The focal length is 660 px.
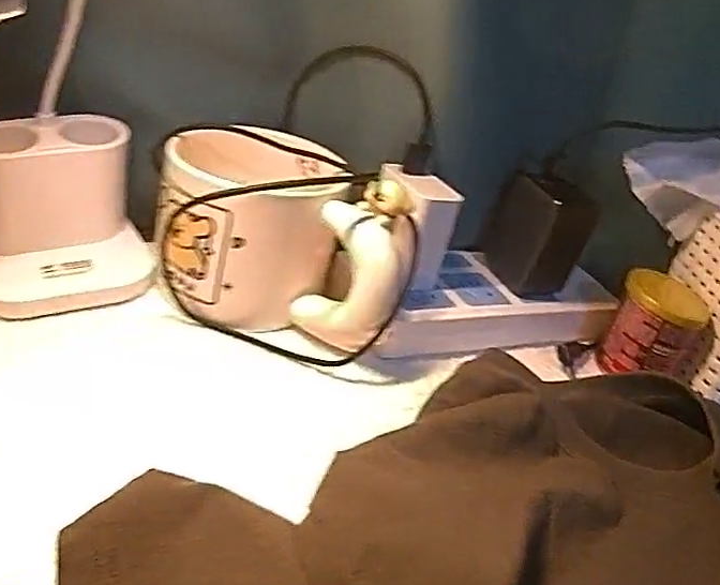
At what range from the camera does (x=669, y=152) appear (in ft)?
1.21

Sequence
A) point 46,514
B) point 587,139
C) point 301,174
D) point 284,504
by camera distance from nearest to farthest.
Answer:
1. point 46,514
2. point 284,504
3. point 301,174
4. point 587,139

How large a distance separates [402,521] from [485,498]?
4.4 centimetres

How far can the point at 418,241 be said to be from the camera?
337 mm

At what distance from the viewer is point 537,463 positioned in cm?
28.5

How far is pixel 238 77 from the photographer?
1.168 ft

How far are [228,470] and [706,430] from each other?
26.4 cm

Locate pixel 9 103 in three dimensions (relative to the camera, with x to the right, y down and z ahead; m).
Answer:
(-0.190, -0.113, 0.320)

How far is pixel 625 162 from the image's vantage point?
1.256ft

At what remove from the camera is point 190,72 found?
34.6 centimetres

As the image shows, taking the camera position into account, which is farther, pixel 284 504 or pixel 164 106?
pixel 164 106

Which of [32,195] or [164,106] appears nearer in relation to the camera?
[32,195]

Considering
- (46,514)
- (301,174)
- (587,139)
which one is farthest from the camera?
(587,139)

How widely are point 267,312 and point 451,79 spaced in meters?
0.16

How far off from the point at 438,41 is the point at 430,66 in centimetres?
1.6

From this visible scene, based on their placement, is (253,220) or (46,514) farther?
(253,220)

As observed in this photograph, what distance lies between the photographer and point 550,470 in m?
0.28

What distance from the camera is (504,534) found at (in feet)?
0.72

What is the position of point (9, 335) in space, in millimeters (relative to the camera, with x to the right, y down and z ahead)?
(-168, 16, 286)

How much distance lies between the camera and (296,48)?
1.147 ft

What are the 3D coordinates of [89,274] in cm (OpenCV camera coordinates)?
(-14.0, -1.3, 32.6)

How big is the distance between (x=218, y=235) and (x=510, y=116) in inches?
6.84

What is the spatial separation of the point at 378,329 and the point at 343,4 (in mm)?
172
